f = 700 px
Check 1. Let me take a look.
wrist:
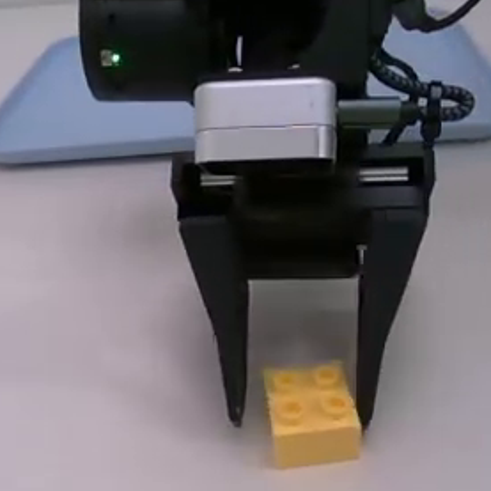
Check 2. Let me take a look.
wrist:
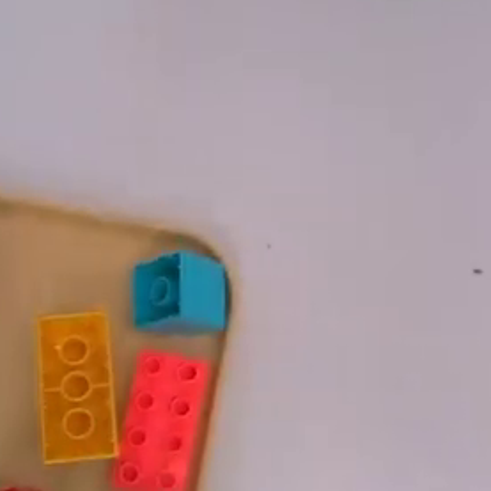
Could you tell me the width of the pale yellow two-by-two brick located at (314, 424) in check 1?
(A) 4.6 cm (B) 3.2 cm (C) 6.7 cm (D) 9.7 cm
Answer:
(B) 3.2 cm
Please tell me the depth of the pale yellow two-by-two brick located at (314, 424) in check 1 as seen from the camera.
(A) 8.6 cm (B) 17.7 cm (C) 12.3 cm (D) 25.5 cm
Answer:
(D) 25.5 cm
